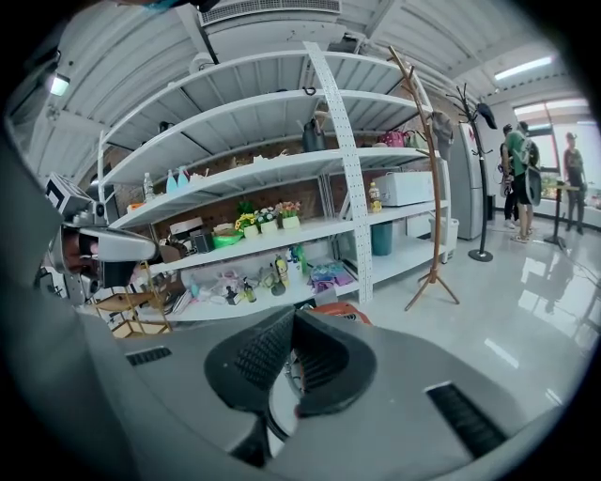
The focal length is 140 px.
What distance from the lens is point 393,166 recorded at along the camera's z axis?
1.318 metres

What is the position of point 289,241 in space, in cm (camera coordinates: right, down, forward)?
(-4.4, 0.8, 79.3)

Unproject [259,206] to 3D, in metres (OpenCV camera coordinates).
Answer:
(-0.372, -0.338, 1.352)

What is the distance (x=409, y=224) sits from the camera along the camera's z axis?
5.087 ft

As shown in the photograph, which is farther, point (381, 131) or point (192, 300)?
point (381, 131)

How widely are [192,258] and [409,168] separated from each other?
2.393 meters

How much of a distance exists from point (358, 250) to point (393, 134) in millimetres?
948

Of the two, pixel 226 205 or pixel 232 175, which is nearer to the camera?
pixel 232 175

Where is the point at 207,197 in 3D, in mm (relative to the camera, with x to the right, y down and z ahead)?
(-755, -358, 1045)

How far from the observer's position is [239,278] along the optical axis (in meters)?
1.203

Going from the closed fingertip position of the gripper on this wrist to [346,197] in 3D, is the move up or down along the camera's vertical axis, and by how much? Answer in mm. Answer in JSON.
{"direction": "up", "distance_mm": 320}

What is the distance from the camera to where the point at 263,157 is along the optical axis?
1244mm

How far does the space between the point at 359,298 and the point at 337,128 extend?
1113 mm

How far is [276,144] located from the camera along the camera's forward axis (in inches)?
48.16

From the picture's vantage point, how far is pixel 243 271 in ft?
4.773

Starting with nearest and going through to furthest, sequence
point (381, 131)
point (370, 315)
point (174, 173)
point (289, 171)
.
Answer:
point (370, 315) → point (289, 171) → point (174, 173) → point (381, 131)

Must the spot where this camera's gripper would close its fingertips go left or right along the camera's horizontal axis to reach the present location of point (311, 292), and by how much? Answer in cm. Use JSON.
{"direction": "right", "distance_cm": 10.2}

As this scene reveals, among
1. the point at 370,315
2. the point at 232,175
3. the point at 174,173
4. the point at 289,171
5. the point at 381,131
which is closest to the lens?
the point at 232,175

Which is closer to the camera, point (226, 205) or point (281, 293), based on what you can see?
point (281, 293)

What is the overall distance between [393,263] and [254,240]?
1.075 meters

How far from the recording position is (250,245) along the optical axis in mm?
779

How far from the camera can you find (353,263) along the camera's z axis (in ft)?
3.922

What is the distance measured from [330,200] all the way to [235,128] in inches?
39.80

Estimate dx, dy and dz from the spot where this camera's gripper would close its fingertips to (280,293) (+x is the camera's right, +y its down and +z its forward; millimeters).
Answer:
(-114, 325, 862)

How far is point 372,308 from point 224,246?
3.544 feet

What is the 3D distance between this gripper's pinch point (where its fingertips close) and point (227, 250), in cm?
77.3

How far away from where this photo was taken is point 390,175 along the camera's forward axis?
886mm
